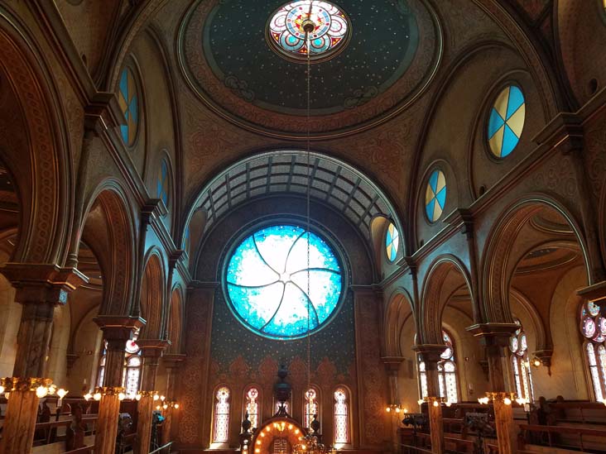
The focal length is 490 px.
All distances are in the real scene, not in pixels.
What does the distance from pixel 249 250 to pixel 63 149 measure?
16263 millimetres

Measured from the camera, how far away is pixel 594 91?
9633 mm

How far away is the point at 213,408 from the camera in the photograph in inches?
826

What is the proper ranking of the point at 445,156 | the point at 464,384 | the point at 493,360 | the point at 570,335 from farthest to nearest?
1. the point at 464,384
2. the point at 570,335
3. the point at 445,156
4. the point at 493,360

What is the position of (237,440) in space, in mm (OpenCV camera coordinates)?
(-2736, 8879, 20500)

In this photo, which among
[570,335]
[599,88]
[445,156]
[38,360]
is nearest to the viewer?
[38,360]

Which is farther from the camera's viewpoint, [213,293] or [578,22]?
[213,293]

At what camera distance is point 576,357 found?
19.7 meters

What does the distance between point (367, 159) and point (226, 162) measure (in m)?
5.45

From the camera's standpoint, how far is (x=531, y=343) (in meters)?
21.6

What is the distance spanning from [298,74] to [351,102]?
2213 mm

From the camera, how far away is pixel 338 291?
23.7 m

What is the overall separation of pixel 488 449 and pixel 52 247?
1250 centimetres

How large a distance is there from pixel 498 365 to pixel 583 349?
30.8 ft

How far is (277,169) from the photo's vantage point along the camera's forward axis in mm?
22266

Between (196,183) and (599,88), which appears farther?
(196,183)

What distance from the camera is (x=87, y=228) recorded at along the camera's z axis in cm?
1223

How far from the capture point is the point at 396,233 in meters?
21.4

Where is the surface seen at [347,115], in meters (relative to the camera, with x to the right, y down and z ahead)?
(1.64, -4.15, 18.30)

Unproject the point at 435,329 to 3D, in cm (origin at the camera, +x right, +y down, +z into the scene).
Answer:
(456, 355, 1705)

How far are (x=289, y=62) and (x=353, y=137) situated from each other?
3.70 metres

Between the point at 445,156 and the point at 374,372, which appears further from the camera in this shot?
the point at 374,372

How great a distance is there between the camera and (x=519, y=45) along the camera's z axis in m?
11.0
